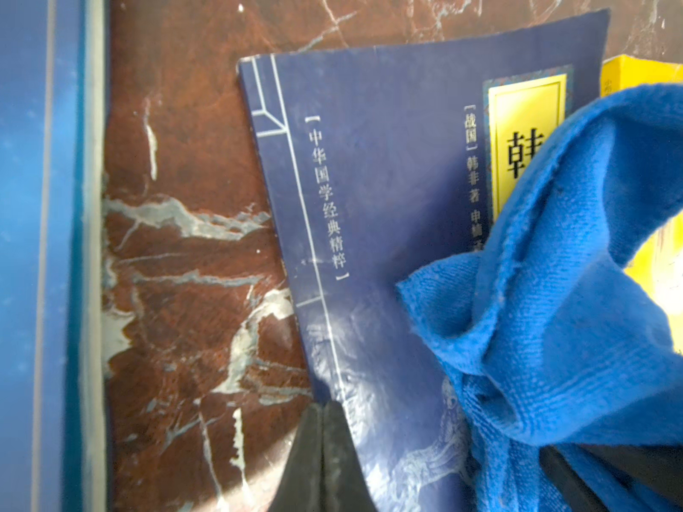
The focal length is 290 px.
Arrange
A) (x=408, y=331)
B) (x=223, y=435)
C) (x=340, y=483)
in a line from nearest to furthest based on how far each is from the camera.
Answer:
(x=340, y=483)
(x=223, y=435)
(x=408, y=331)

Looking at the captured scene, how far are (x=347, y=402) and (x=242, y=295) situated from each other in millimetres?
52

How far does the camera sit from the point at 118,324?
7.6 cm

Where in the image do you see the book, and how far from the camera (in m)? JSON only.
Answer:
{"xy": [380, 198], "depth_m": 0.104}

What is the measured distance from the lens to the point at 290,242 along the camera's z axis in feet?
0.308

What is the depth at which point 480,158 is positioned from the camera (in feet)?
0.389

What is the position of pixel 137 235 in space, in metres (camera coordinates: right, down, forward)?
(-0.057, -0.005, 0.077)

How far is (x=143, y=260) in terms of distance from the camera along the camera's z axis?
0.255ft

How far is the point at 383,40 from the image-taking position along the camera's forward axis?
0.341ft

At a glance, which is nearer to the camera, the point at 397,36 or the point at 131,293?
the point at 131,293

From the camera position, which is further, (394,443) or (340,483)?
(394,443)

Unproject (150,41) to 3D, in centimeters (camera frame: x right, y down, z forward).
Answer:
(-5.3, -5.5, 7.5)

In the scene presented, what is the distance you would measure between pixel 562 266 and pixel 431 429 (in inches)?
2.97

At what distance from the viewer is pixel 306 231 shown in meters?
0.095

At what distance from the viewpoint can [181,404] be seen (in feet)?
0.277

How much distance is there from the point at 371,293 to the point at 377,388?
1.32 inches

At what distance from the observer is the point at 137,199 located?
0.250ft

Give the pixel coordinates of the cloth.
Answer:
(572,288)

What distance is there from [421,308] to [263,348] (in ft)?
0.182
